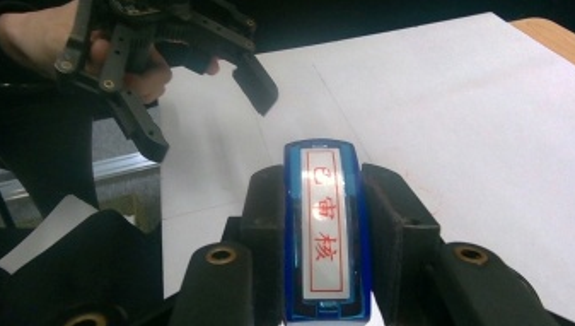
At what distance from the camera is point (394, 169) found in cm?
34.7

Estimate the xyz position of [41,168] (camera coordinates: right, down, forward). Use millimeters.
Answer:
(-263, 6, 396)

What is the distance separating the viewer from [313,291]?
7.9 cm

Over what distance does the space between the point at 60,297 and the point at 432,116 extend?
38.6cm

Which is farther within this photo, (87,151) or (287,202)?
(87,151)

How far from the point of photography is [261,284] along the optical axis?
76mm

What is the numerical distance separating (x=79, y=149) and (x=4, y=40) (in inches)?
6.28

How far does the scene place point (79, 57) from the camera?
0.22 meters

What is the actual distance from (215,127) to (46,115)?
6.36 inches

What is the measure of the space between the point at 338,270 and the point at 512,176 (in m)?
0.32

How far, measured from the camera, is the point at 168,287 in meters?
0.28

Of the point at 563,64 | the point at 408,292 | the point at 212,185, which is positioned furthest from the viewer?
the point at 563,64

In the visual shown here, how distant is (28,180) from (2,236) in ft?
0.21

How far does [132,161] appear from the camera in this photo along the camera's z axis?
1.41 metres

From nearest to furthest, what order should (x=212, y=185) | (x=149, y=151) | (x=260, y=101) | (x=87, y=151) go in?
(x=149, y=151) → (x=260, y=101) → (x=212, y=185) → (x=87, y=151)

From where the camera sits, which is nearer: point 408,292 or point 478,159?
point 408,292

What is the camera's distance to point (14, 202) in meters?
1.37

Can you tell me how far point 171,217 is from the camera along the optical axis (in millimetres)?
324

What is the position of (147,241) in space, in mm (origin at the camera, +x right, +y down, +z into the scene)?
(-126, 71, 331)

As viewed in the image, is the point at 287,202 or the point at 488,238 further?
the point at 488,238

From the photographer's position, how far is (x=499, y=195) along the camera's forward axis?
318 millimetres

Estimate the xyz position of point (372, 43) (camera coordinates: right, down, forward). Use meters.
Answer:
(0.117, -0.164, 0.514)

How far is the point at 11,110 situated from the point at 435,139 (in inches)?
15.92
